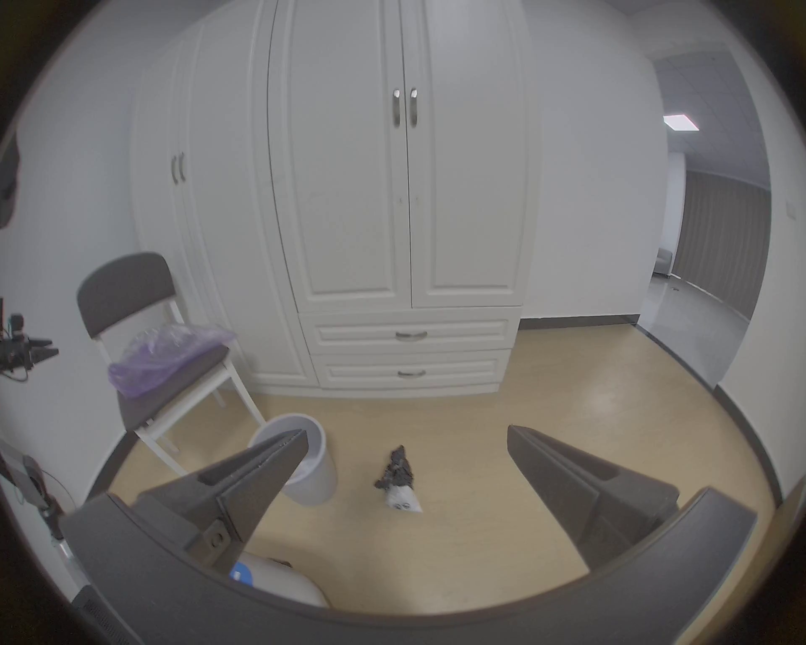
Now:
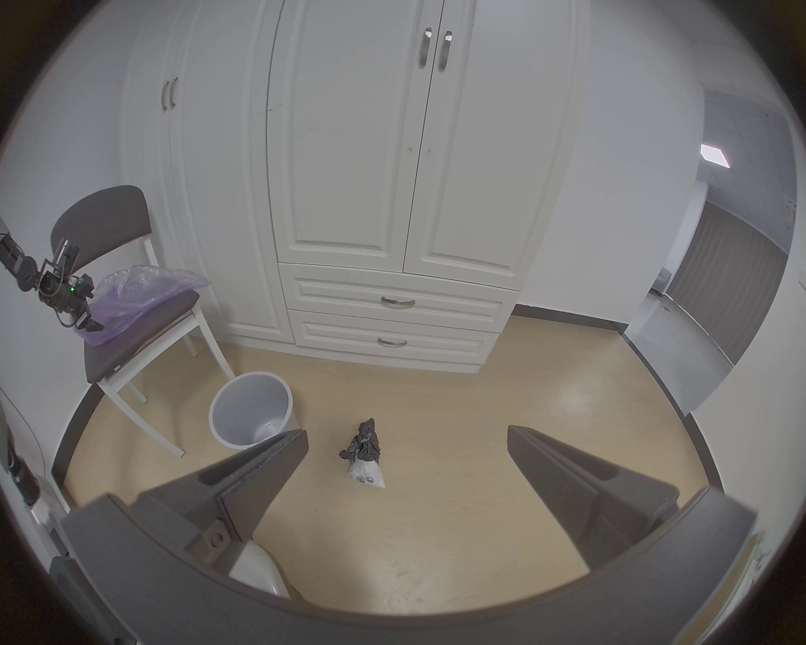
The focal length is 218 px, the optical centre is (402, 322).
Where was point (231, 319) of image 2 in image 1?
[257, 370]
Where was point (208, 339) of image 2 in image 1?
[240, 388]
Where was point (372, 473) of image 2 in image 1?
[407, 498]
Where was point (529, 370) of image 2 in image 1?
[549, 379]
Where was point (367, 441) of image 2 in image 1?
[399, 467]
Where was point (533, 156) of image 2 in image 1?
[507, 183]
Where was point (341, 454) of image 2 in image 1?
[376, 484]
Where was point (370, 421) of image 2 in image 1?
[401, 448]
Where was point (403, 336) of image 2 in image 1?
[420, 366]
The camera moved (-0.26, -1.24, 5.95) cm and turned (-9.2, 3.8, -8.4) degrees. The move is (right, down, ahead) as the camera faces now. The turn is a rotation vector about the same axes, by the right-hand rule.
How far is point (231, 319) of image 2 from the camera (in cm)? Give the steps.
In image 1: (257, 370)
Lens distortion: too large to triangulate
Depth ≈ 77.7 cm
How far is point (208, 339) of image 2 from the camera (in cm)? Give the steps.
In image 1: (240, 388)
Lens distortion: too large to triangulate
Depth ≈ 53.8 cm
